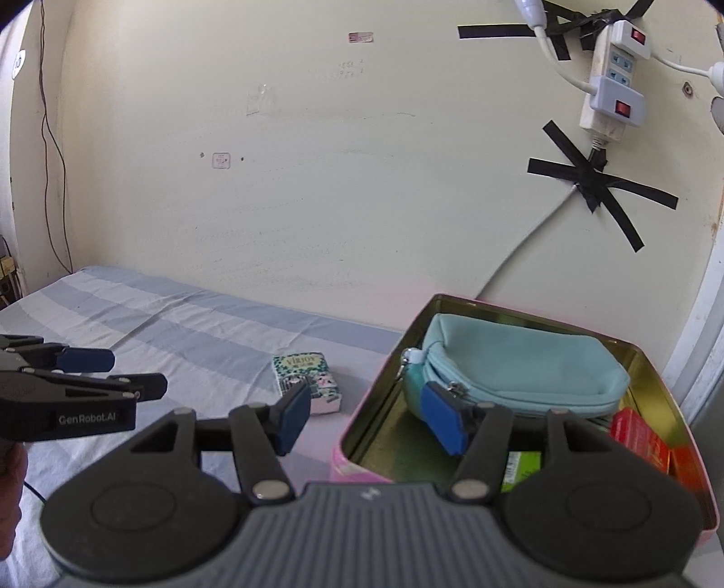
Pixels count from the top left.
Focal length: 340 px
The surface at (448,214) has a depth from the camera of 39.4 centimeters.
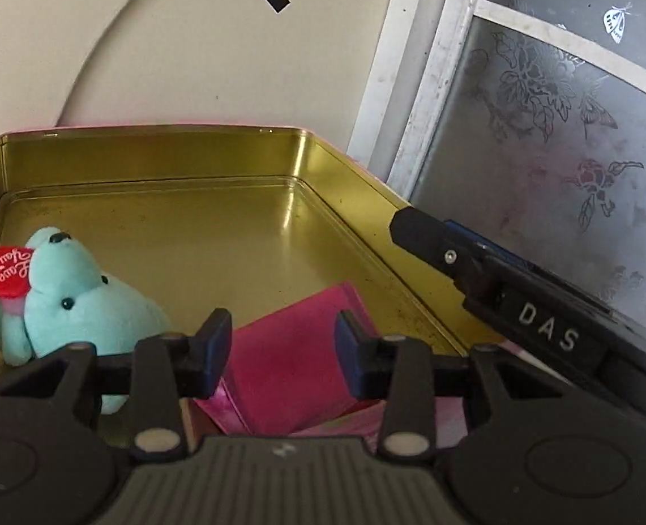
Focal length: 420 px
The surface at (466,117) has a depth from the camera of 47.8 centimeters.
